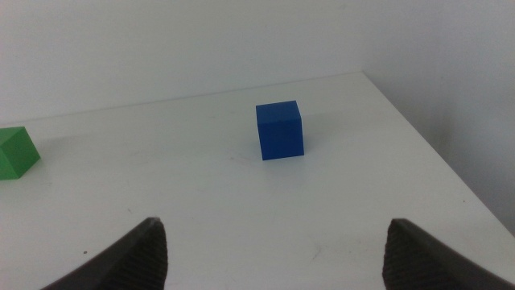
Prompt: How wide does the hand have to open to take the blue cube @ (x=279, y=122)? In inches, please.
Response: Roughly 1.9 in

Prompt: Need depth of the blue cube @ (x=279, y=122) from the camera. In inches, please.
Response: Roughly 16.0 in

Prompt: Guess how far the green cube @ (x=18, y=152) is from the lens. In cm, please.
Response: Roughly 47.4 cm

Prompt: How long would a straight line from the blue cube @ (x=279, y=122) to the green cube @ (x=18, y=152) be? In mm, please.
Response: Roughly 342 mm

